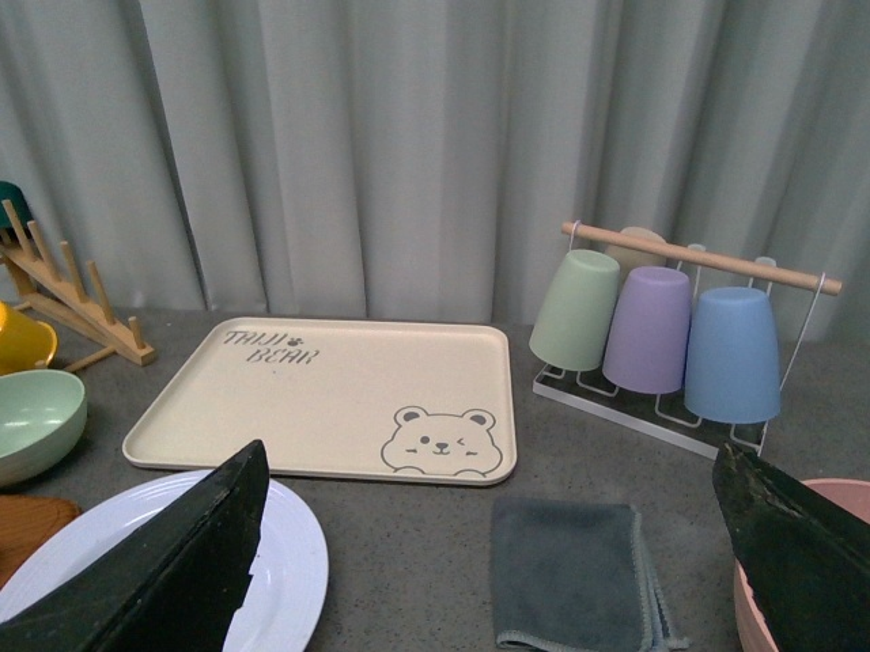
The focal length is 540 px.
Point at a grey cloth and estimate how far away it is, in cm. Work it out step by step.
Position in the image: (575, 584)
Edge pixels: (491, 574), (654, 574)
Apparent size = 654 - 491 = 163 px
Real size ≈ 12.1 cm
Depth = focal length × real size / apparent size = 540 × 12.1 / 163 = 40.1 cm
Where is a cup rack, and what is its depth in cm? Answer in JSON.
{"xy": [659, 417], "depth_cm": 56.0}
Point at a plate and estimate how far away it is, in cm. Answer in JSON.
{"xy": [279, 614], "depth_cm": 35.8}
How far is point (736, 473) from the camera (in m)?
0.092
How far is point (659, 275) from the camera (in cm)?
49.9
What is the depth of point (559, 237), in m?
0.691
